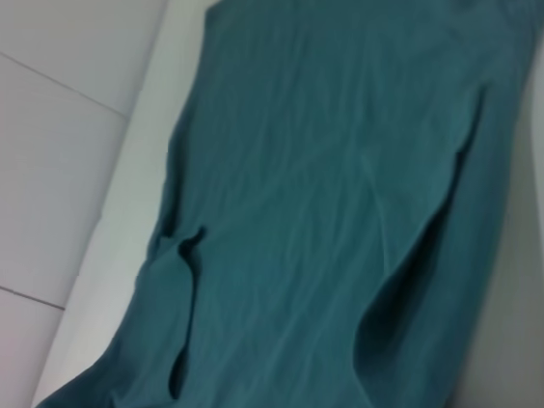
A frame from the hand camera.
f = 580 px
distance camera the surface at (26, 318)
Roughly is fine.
Looks like 94 cm.

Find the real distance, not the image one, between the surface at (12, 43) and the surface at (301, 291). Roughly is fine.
It's about 88 cm.

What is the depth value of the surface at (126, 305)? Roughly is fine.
Looks like 69 cm.

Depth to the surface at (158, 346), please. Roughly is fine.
Close to 53 cm.

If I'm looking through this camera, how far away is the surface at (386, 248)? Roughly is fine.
That's 32 cm.

